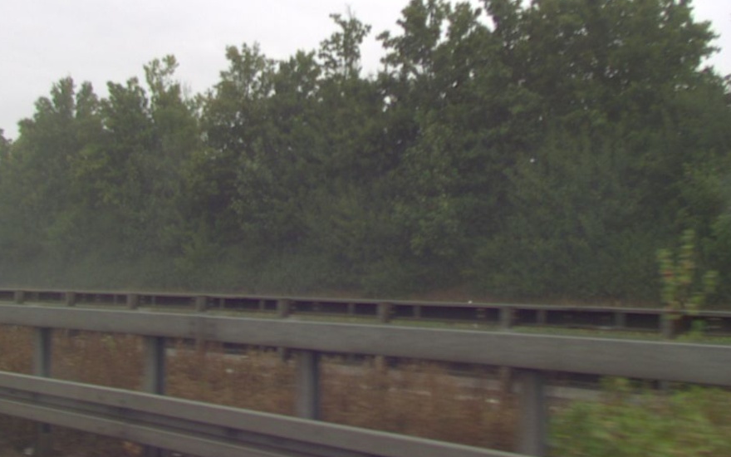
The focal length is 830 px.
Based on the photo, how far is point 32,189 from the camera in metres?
52.4

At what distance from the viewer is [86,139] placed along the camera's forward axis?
158 feet

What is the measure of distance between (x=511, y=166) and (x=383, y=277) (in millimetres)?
6569

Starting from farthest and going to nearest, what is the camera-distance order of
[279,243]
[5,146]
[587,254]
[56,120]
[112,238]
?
[5,146] → [56,120] → [112,238] → [279,243] → [587,254]

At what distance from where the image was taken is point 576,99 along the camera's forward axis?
3218 centimetres

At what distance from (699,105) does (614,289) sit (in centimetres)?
638

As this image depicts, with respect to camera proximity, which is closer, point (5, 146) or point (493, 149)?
point (493, 149)

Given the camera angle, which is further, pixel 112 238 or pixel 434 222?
pixel 112 238

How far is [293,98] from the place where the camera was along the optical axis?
42746 millimetres

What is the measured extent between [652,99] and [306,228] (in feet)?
50.4

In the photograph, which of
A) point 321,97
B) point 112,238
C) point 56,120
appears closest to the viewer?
point 321,97

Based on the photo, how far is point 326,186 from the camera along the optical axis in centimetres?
3780

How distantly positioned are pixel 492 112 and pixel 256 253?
1284 cm

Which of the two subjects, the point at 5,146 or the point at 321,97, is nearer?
the point at 321,97

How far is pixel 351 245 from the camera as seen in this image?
3492 cm

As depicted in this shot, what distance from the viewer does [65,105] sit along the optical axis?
2106 inches

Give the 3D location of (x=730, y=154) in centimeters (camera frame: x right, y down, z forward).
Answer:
(1144, -224, 2748)

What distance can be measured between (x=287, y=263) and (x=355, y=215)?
507cm

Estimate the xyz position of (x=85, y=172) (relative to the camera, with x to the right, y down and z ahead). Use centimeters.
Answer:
(-1637, -322, 4730)

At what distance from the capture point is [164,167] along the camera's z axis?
4380 cm

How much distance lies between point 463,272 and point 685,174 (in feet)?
27.7

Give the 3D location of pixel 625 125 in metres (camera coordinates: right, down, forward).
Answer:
(9.27, -3.59, 30.98)

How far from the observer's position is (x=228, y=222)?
41637mm
